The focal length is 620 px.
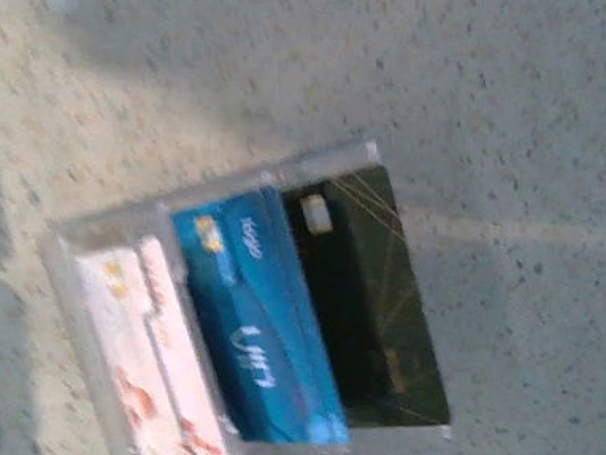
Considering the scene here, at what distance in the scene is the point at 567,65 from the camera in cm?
26.6

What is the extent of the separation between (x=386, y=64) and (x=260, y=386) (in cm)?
13.6

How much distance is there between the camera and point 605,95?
0.881 feet

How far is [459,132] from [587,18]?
7.5 cm

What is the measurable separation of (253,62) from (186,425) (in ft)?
0.45

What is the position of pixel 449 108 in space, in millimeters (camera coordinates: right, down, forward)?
(60, -49, 258)

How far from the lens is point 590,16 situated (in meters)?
0.27

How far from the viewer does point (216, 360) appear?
0.21 m

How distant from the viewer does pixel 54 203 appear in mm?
235

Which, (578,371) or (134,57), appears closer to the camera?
(134,57)

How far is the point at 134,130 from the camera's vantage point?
0.24 meters

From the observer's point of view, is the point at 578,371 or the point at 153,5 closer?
the point at 153,5

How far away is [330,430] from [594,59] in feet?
0.63

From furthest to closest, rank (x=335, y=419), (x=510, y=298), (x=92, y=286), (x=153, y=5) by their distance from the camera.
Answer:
(x=510, y=298), (x=153, y=5), (x=92, y=286), (x=335, y=419)

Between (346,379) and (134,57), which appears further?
(134,57)

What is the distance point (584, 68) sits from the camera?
0.875 feet

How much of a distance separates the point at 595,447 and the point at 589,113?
0.491 ft

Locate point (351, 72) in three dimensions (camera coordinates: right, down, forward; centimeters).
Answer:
(1.9, -6.1, 25.1)

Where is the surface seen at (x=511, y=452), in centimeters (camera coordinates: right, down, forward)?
(9.2, 10.0, 26.7)

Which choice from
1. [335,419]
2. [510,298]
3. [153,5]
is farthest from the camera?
[510,298]

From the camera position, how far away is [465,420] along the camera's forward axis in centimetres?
26.3

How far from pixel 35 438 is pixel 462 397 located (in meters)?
0.17

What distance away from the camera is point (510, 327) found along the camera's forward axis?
26.5cm
